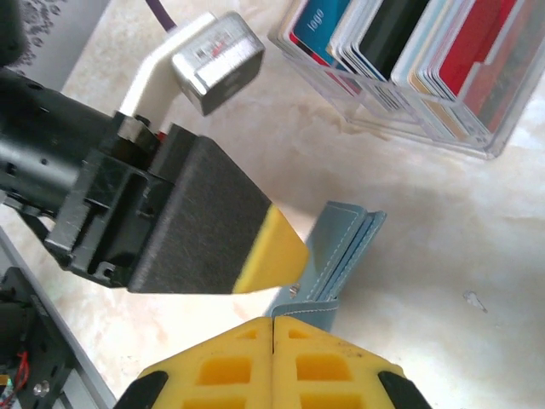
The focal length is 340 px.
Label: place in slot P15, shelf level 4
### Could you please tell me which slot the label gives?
The label gives slot P15.

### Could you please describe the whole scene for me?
A robot arm with a dark, yellow-tipped gripper reaches in from the left over a pale, marbled surface, next to a blue-grey stitched item. A clear container of colourful cards sits at the top right, and another yellow gripper is visible at the bottom edge.

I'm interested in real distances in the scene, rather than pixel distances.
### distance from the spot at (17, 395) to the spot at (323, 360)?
15.7 inches or so.

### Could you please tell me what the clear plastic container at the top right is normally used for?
Holding and storing small items

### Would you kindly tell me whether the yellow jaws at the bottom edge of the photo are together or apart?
The yellow jaws are together, meeting in the middle.

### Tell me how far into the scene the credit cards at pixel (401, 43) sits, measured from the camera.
Around 6.7 inches.

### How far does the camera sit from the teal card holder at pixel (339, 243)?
Somewhere near 6.4 inches.

